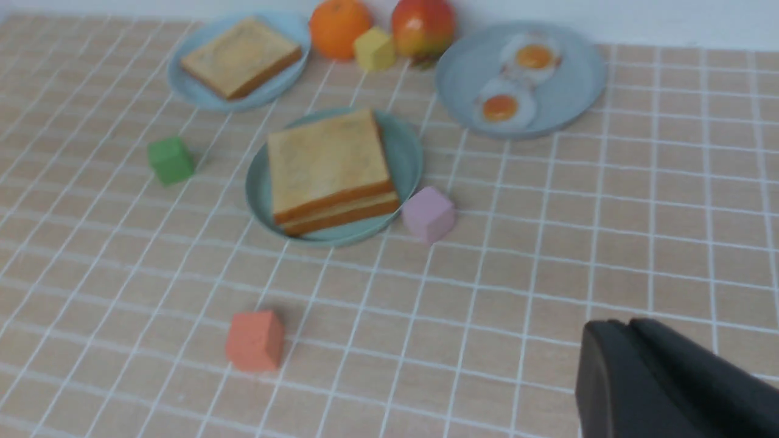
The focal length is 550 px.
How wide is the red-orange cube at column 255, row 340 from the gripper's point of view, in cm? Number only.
4.9

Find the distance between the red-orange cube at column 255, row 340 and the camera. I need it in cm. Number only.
45.6

